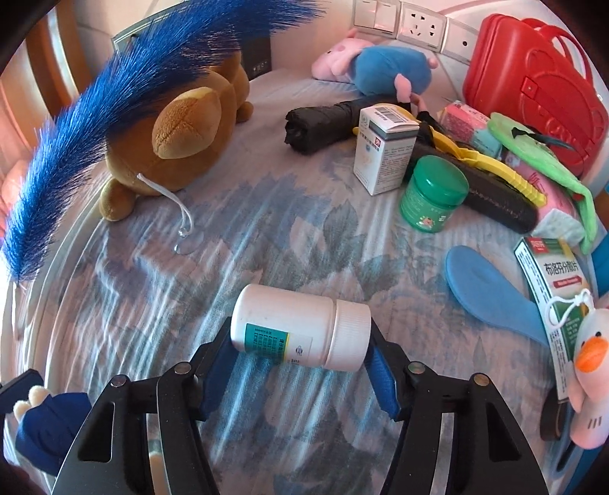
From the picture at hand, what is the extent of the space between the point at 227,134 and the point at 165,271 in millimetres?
106

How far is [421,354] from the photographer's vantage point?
11.3 cm

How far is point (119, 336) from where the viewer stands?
115 mm

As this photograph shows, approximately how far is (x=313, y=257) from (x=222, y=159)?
5.04 inches

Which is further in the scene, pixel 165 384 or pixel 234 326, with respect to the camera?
pixel 234 326

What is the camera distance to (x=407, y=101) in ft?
0.69

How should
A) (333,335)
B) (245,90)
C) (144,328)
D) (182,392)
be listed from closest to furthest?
1. (182,392)
2. (333,335)
3. (144,328)
4. (245,90)

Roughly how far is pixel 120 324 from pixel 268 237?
119 millimetres

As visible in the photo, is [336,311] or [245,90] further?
[245,90]

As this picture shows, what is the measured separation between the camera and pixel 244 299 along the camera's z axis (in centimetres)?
9.5

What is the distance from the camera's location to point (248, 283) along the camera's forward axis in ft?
0.44

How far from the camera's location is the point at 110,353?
0.11 metres

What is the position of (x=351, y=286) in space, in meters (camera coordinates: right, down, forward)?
(0.030, 0.016, 0.134)

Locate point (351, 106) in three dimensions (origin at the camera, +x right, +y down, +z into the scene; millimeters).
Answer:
(50, -148, 188)

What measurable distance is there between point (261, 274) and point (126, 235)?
4.84 inches

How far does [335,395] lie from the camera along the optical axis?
10.5 centimetres

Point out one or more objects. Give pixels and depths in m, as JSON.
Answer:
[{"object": "medicine box", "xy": [383, 148], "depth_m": 0.129}, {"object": "white pill bottle", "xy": [300, 327], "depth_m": 0.089}]

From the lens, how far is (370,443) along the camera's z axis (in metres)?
0.09
